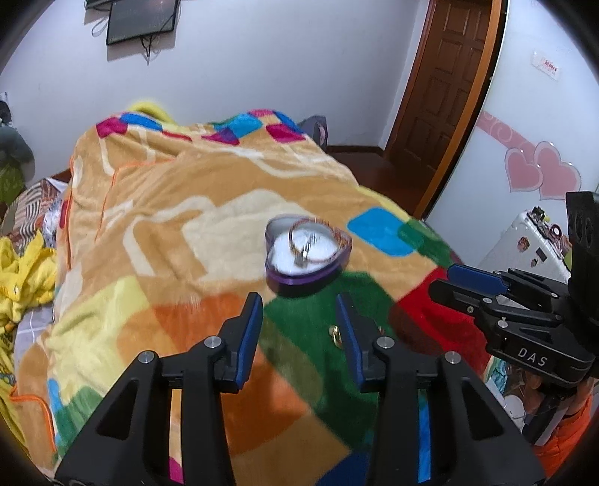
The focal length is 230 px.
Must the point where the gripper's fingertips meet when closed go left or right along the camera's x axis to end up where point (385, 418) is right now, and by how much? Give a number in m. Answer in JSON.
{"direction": "right", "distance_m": 0.023}

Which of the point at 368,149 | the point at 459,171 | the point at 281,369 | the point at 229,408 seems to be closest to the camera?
the point at 229,408

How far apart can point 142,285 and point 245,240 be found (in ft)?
0.46

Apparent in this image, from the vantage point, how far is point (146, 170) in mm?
406

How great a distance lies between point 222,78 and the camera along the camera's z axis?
1.08 meters

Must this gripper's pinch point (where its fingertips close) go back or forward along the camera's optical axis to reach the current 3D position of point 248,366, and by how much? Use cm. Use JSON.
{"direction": "back", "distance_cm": 5.4}

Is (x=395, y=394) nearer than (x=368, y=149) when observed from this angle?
Yes

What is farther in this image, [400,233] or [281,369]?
[400,233]

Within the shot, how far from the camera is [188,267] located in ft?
0.79

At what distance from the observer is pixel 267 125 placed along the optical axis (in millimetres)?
703

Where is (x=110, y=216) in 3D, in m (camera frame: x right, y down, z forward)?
(-0.366, -0.047, 0.333)

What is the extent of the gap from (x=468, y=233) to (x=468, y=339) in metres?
1.06

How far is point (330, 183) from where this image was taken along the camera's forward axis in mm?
408

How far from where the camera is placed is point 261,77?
3.919ft

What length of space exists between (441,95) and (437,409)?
6.886 feet

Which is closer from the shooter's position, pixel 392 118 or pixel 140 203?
pixel 140 203

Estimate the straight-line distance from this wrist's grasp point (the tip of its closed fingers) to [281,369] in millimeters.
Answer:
84

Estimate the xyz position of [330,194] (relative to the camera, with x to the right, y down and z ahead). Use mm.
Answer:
(52, -78, 382)

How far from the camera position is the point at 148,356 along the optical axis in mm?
63

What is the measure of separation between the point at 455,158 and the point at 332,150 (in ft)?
3.89

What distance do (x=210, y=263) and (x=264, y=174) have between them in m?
0.19

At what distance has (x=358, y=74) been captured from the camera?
1.44 m

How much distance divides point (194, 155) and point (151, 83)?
1069 mm

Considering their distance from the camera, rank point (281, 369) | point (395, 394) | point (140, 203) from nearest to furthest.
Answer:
1. point (395, 394)
2. point (281, 369)
3. point (140, 203)

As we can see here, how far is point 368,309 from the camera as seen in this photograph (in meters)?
0.23

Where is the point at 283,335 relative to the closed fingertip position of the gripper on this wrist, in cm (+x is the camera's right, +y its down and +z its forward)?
(-1.5, 5.3, 7.1)

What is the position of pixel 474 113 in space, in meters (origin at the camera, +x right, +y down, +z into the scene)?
(0.850, -0.618, 0.744)
